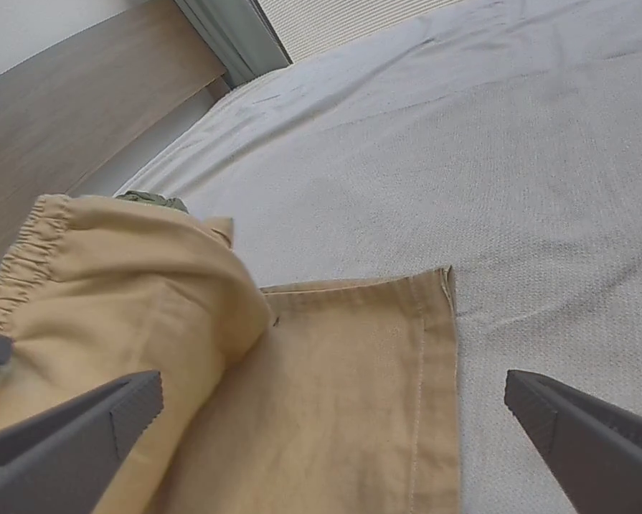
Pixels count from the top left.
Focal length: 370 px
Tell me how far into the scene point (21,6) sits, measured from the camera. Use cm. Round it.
79 cm, roughly.
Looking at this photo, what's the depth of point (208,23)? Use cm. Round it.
Close to 117 cm.
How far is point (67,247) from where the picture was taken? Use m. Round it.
Roughly 0.16 m.
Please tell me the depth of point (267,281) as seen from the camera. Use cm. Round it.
Somewhere near 34 cm.
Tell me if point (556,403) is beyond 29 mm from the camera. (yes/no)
yes
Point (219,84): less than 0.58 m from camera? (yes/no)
no
